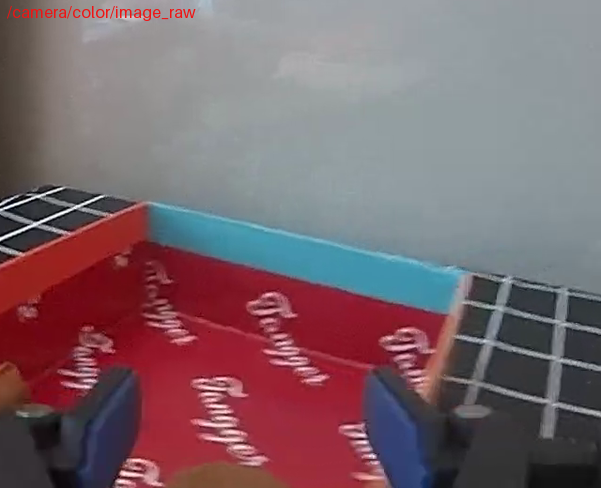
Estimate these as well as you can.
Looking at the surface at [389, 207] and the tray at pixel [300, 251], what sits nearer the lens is the tray at pixel [300, 251].
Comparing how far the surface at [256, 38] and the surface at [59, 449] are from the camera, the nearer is the surface at [59, 449].
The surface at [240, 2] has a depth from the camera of fifty-two centimetres.
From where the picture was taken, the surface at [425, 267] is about thirty-two centimetres away.
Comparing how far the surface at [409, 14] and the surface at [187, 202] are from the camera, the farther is the surface at [187, 202].
